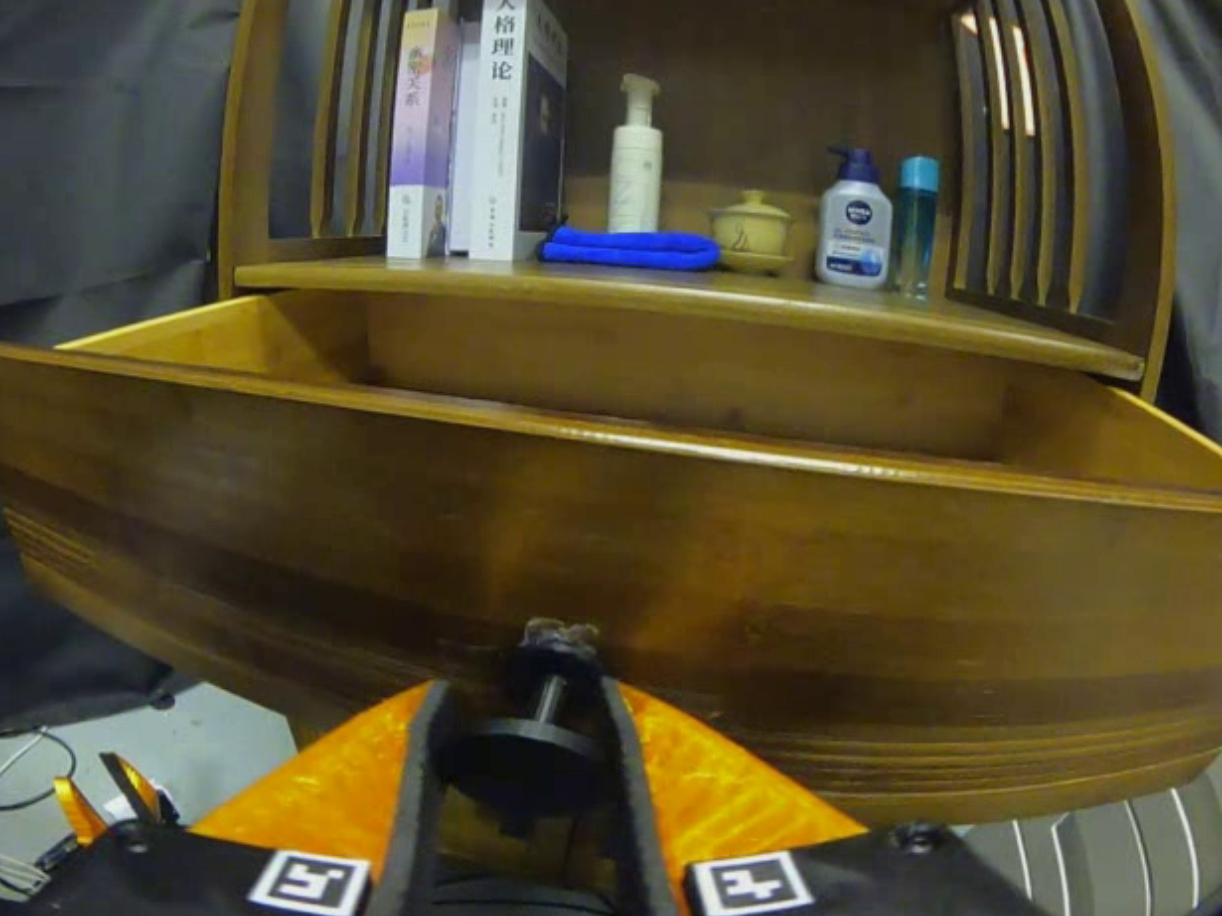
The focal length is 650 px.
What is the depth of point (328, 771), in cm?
9.7
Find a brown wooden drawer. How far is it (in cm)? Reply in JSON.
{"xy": [642, 569], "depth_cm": 13.1}
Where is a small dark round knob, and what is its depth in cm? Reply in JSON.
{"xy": [529, 744], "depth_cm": 11.3}
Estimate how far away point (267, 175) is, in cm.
36.7
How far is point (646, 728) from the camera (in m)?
0.115
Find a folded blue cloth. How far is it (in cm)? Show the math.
Position in the image: (628, 249)
Edge pixels: (543, 243), (718, 254)
Apparent span = sqrt((718 - 543)^2 + (254 - 243)^2) = 175 px
Physical span ≈ 13.2 cm
Distance = focal length * physical span / apparent span = 650 * 13.2 / 175 = 49.0 cm
